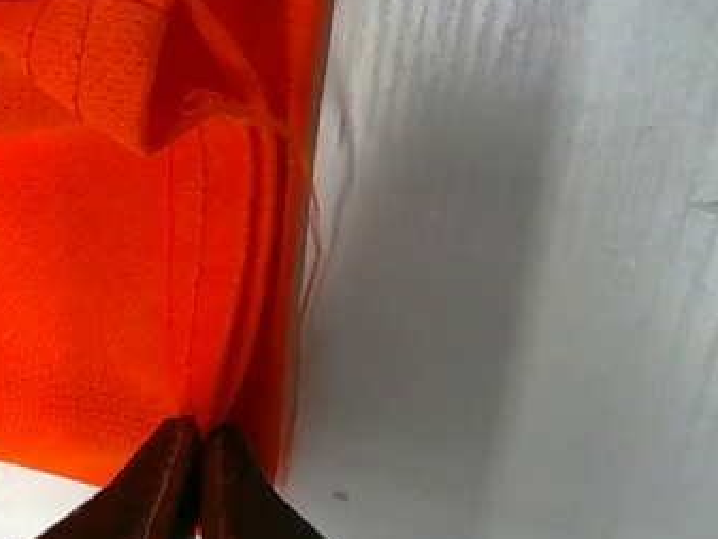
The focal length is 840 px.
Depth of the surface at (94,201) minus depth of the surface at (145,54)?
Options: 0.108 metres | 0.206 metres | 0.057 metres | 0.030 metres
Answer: 0.030 metres
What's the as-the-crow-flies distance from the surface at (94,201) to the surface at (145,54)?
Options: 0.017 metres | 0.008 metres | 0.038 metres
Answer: 0.038 metres
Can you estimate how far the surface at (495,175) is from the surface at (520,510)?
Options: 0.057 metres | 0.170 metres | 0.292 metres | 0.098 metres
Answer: 0.057 metres
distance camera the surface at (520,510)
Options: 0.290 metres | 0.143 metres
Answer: 0.143 metres
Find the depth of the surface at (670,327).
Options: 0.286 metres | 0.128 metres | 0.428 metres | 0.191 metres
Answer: 0.128 metres
